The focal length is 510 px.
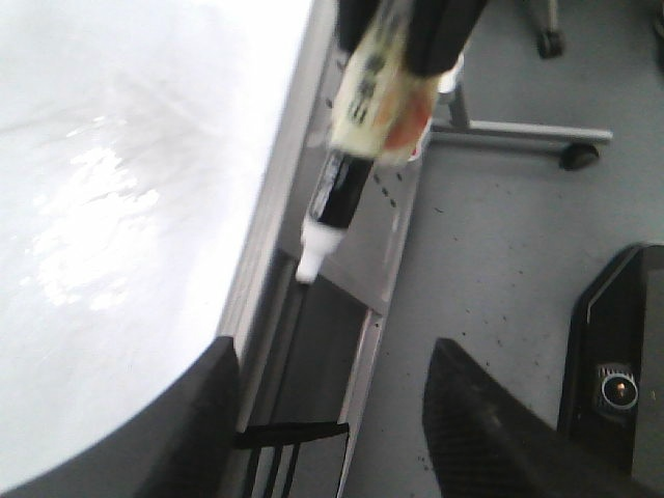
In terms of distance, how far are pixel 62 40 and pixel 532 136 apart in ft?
3.14

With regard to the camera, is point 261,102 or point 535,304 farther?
point 535,304

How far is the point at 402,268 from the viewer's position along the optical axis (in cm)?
111.7

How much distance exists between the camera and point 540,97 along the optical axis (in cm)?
111.6

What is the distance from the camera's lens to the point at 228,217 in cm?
29.5

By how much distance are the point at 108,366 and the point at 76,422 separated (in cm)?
2.9

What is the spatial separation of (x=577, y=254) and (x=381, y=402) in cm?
48.7

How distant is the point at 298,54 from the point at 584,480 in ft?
0.99

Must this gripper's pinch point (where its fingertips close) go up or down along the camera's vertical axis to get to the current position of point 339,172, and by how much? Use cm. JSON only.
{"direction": "up", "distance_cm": 5.0}

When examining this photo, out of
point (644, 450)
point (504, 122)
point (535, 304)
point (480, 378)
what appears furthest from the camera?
point (504, 122)

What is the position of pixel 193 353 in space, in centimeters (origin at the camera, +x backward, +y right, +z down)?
(-28.0, -7.6, 6.8)

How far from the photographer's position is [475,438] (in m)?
0.08

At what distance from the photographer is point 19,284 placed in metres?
0.24

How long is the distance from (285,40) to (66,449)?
0.835 ft

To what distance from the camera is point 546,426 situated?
3.10 inches

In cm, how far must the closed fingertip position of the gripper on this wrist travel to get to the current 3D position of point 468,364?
3.3

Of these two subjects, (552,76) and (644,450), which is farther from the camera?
(552,76)

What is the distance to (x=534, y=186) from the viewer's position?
108.2 cm

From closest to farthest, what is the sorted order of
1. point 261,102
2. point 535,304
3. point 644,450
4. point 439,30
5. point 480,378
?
point 480,378
point 439,30
point 261,102
point 644,450
point 535,304

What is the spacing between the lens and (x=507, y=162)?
111.8 cm

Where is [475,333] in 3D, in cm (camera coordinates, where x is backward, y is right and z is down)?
(-102.8, 28.6, 21.1)

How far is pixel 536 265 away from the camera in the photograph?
103.2 centimetres

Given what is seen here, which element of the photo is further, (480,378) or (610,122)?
(610,122)

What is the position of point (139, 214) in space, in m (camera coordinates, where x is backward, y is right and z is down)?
(-0.271, -0.102, -0.007)

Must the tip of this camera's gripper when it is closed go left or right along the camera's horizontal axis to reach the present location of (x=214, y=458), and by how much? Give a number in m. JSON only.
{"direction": "left", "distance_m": 0.021}

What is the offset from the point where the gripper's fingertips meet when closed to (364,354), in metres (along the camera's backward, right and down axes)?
(-0.548, 0.042, 0.131)

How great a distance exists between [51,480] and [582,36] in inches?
51.10
